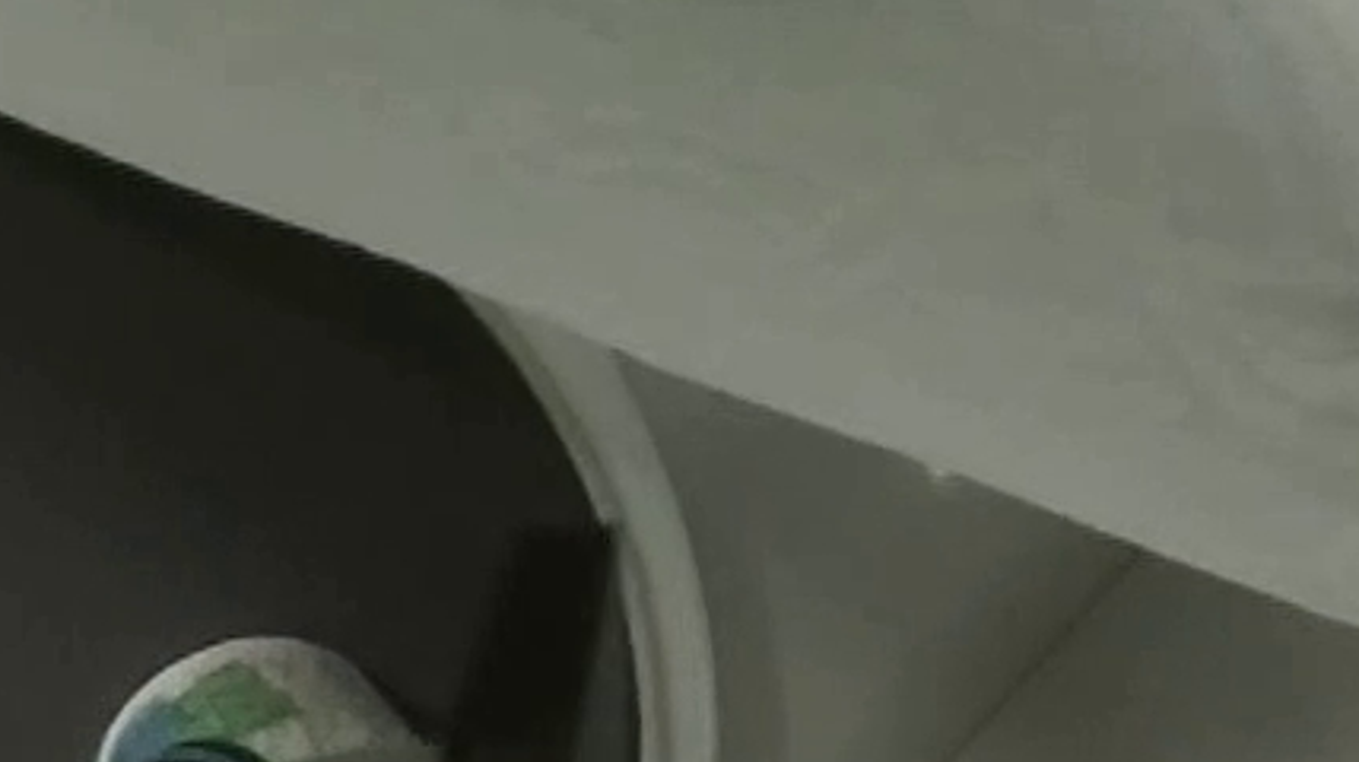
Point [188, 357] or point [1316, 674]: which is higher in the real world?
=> point [1316, 674]
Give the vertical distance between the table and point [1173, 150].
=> 23.9 centimetres
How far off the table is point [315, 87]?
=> 16.3 centimetres
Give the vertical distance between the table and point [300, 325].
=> 0.0 centimetres
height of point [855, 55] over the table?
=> 21.4 centimetres
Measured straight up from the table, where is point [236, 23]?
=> 15.8 centimetres
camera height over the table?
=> 39.6 centimetres
